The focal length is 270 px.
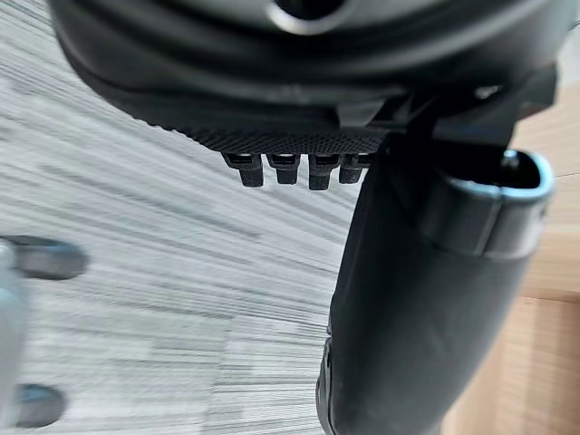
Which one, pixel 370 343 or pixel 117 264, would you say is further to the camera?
pixel 117 264

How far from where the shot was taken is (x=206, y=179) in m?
0.615

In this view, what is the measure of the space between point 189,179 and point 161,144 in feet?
0.286

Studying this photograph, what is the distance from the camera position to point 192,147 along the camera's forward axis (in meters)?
0.600

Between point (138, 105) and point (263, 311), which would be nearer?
point (138, 105)

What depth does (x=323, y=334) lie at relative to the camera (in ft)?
2.612

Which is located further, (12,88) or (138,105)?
(12,88)

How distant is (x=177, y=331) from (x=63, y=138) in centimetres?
42.1

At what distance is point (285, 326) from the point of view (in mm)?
723

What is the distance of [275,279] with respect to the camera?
709 millimetres

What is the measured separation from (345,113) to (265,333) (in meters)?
0.706

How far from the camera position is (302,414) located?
74.6cm

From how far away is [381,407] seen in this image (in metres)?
0.061

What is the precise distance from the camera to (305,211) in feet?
2.533

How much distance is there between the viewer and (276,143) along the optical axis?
0.232ft

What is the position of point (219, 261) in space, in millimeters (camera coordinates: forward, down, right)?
(626, 72, -190)

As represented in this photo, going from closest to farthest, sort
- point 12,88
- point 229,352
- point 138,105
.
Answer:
point 138,105
point 12,88
point 229,352

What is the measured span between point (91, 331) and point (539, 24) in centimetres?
65.1

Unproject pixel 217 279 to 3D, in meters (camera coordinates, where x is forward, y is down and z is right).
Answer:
(0.624, 0.114, -0.193)

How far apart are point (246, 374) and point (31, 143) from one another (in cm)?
63.2

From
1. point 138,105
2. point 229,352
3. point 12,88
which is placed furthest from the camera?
point 229,352

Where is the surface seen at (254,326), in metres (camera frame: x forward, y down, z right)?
(0.672, 0.240, -0.118)
